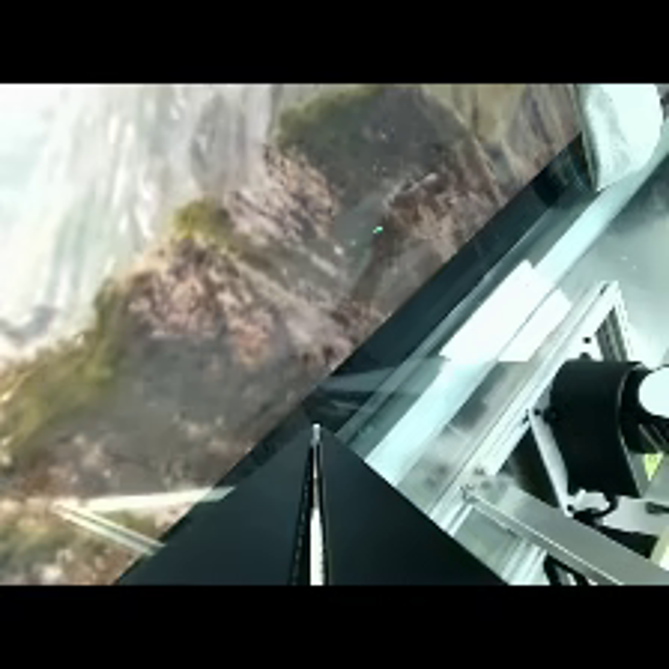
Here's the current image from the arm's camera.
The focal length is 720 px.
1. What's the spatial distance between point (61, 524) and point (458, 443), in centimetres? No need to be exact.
38 cm
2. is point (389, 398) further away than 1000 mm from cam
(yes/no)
no
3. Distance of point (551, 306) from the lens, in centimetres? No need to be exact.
77 cm
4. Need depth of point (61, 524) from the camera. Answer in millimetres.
393 mm
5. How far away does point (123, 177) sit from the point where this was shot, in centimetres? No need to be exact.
41 cm
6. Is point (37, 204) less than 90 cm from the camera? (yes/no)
yes
